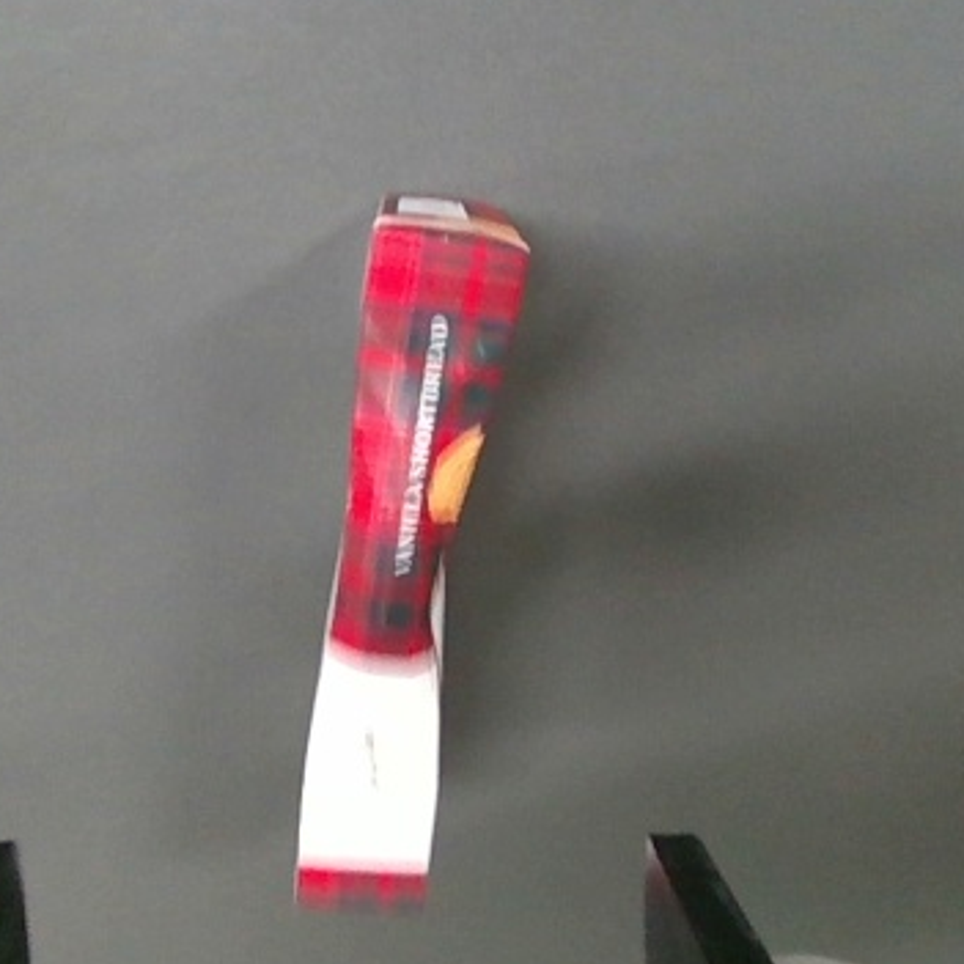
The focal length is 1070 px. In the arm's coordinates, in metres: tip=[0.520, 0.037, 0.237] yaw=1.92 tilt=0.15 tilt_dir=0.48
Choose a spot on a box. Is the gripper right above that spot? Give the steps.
Box: pixel (416, 528)
Where the gripper would land: (350, 527)
Error right in the image ≈ 0.019 m
Error up in the image ≈ 0.002 m
Image right, in the arm's axes = (cos(yaw), sin(yaw)) = (cos(1.92), sin(1.92)) = (-0.342, 0.940)
Image up, in the arm's axes = (-sin(yaw), cos(yaw)) = (-0.940, -0.342)
Move = error right * image right + error up * image up = 0.019 * (-0.342, 0.940) + 0.002 * (-0.940, -0.342) = (-0.008, 0.017) m
Goal = tip + move = (0.520, 0.037) + (-0.008, 0.017) = (0.512, 0.054) m
Distance to move = sqrt((-0.008)^2 + 0.017^2) = 0.019 m
Lined up (within 0.02 m)? 0.019 < 0.02, so yes
